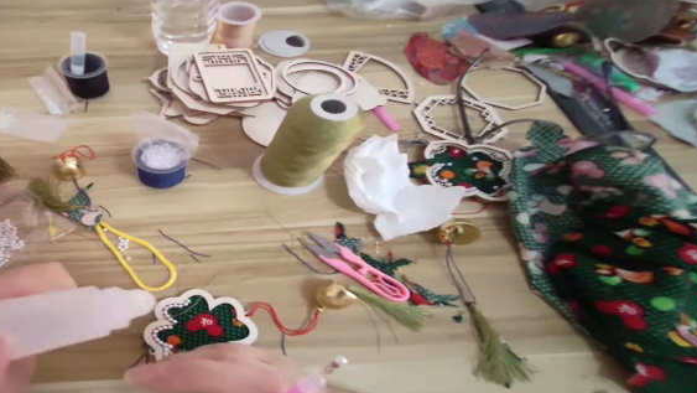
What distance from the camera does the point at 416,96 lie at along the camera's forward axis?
0.483m

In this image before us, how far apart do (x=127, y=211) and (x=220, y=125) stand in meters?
0.149

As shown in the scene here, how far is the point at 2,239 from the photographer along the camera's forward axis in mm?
234

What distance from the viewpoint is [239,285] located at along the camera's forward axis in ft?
0.987

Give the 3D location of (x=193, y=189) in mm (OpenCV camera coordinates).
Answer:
(-127, -10, 331)

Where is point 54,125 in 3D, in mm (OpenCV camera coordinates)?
(-268, -98, 308)

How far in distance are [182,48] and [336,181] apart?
0.749ft

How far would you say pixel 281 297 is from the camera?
310 millimetres

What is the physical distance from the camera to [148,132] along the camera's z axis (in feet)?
0.885

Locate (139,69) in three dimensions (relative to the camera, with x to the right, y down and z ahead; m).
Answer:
(-0.212, -0.189, 0.384)

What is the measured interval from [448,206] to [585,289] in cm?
11.9

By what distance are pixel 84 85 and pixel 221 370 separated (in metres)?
0.370

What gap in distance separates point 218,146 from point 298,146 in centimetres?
10.3

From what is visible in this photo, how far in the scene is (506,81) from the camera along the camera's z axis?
21.13 inches

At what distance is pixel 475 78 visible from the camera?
1.717 ft

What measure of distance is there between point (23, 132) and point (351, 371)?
0.388m

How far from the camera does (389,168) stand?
376 mm

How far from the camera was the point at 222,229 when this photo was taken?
0.321 m
